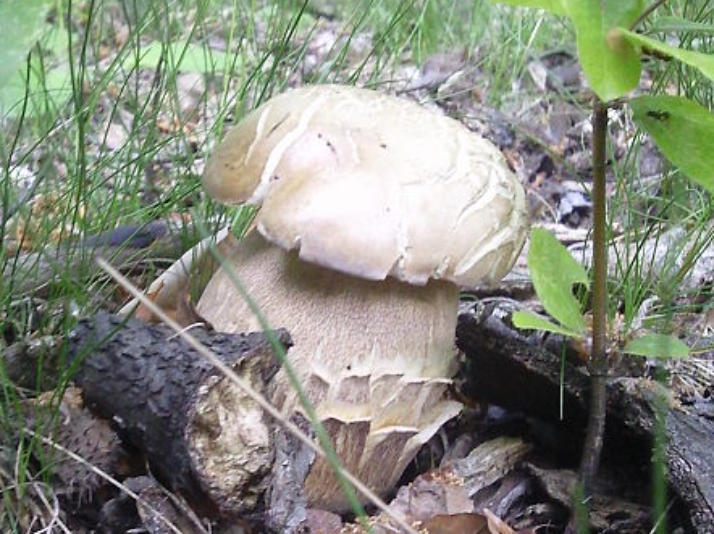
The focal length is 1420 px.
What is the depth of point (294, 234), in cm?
41.7
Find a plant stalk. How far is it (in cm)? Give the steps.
Pixel: (596, 308)
Edge pixels: (583, 499), (600, 102)
Size in pixels = sqrt((600 - 583)**2 + (499 - 102)**2) = 397 px
True size ~ 11.6 cm
Depth = focal length * true size / size in pixels = 1420 * 11.6 / 397 = 41.5 cm
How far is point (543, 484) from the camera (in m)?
0.45
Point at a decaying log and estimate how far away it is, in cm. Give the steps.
Pixel: (178, 404)
Edge pixels: (26, 342), (301, 478)
Size in pixels = sqrt((301 - 26)**2 + (478 - 342)**2) = 307 px
True size ~ 9.0 cm
Depth = focal length * true size / size in pixels = 1420 * 9.0 / 307 = 41.6 cm
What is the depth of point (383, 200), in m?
0.41
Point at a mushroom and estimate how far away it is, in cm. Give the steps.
Pixel: (362, 262)
Edge pixels: (352, 87), (378, 491)
Size in pixels = sqrt((378 - 352)**2 + (491 - 87)**2) = 405 px
True size ~ 12.3 cm
Depth = focal length * true size / size in pixels = 1420 * 12.3 / 405 = 43.1 cm
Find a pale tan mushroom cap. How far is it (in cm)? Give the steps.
Pixel: (373, 187)
Edge pixels: (218, 146), (525, 229)
Size in pixels = sqrt((525 - 218)**2 + (229 - 146)**2) = 318 px
True size ~ 9.4 cm
Depth = focal length * true size / size in pixels = 1420 * 9.4 / 318 = 42.0 cm
